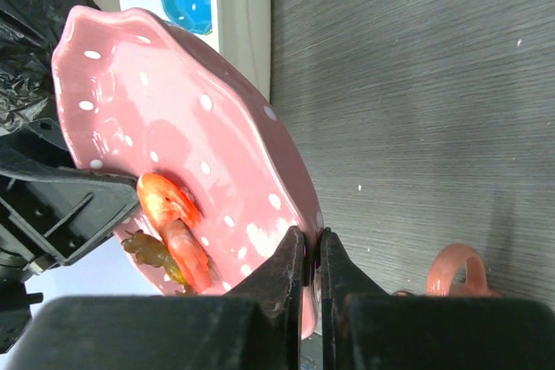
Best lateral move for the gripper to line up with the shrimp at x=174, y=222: left.
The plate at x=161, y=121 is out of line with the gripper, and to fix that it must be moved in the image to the right.
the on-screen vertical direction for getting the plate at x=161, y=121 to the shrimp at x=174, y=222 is down
